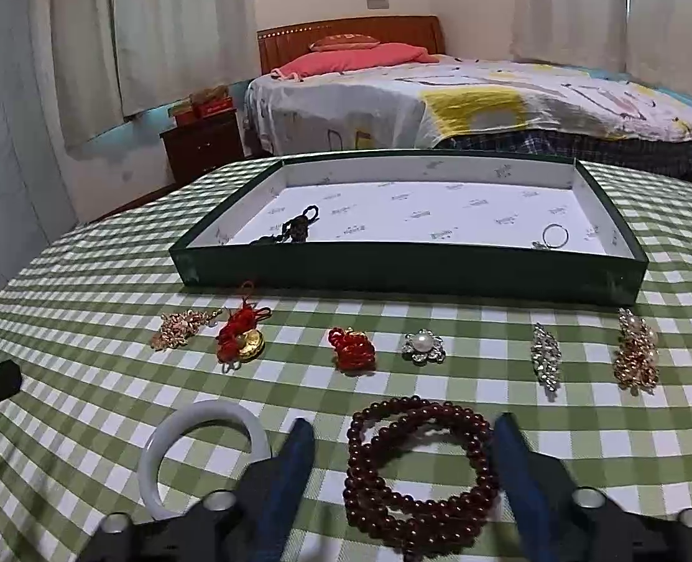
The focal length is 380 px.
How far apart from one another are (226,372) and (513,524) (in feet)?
0.53

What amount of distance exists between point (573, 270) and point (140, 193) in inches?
106.66

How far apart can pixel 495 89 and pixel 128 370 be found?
2.281ft

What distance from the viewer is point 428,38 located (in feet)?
8.04

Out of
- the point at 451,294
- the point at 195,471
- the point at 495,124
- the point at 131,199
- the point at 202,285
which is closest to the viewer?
the point at 195,471

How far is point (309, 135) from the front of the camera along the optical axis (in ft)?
3.79

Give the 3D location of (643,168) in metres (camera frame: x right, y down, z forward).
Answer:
(0.816, -0.357, 0.808)

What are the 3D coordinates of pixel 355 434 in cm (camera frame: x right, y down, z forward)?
(0.3, 6.3, 14.9)

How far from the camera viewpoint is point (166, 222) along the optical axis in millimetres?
442

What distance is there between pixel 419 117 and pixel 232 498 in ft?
2.00

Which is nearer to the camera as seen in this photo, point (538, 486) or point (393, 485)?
point (538, 486)

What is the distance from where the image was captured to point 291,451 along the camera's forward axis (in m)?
0.09

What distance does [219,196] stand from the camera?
0.48 metres

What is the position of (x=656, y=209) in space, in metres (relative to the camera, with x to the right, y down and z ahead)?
(0.317, -0.089, 0.297)

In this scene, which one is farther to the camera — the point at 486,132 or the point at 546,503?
the point at 486,132

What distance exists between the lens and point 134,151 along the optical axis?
2160 millimetres

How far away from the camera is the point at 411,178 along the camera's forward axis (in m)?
0.39

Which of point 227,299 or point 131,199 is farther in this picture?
point 131,199

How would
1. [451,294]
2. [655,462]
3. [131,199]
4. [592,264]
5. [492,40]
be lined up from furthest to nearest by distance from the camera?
[131,199] > [492,40] > [451,294] > [592,264] > [655,462]

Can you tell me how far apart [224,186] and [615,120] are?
873 millimetres

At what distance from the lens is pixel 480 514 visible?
4.34 inches

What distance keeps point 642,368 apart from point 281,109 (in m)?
1.54

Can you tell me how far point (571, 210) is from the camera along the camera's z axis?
0.30 metres
